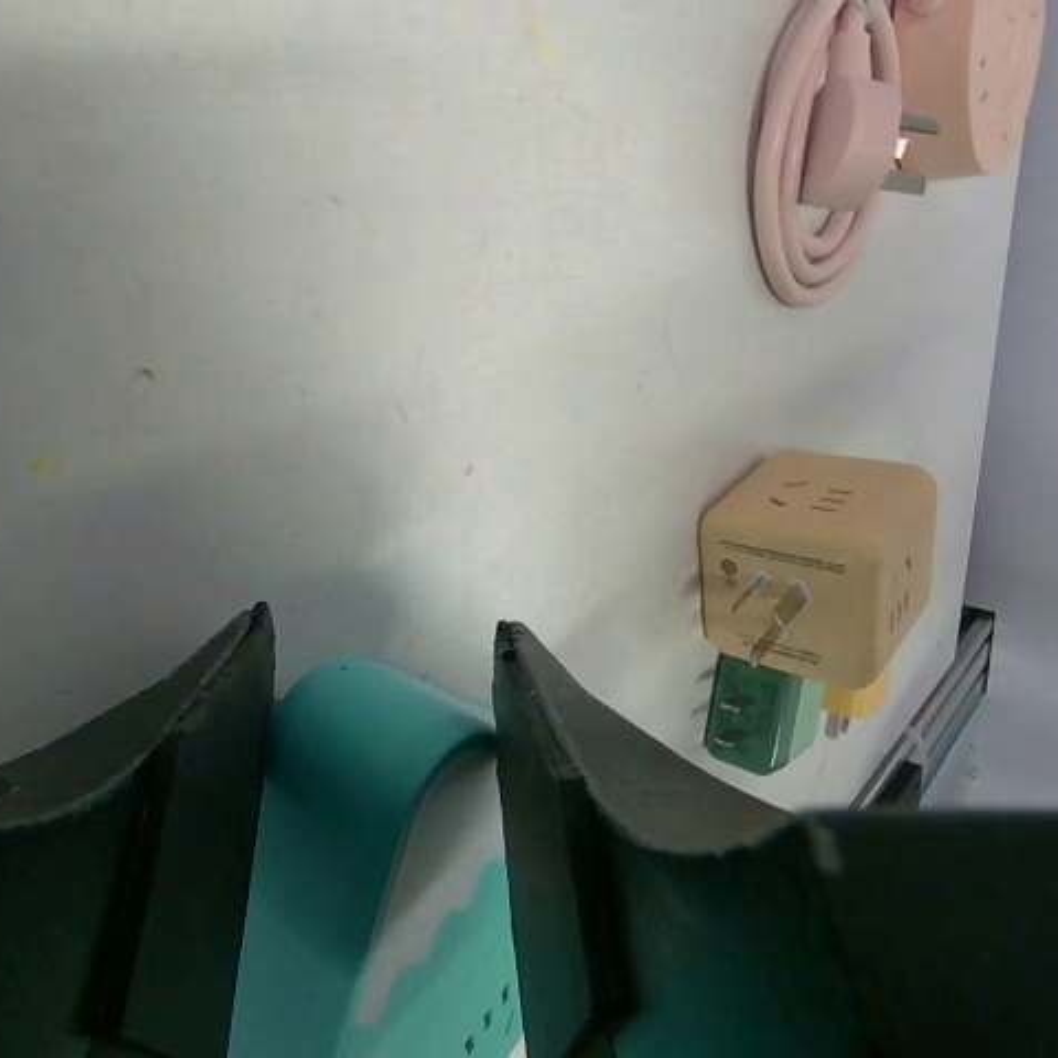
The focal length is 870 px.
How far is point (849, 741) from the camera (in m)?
0.458
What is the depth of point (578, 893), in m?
0.079
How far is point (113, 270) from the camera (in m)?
0.131
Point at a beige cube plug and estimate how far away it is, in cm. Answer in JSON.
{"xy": [818, 545], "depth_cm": 25.6}
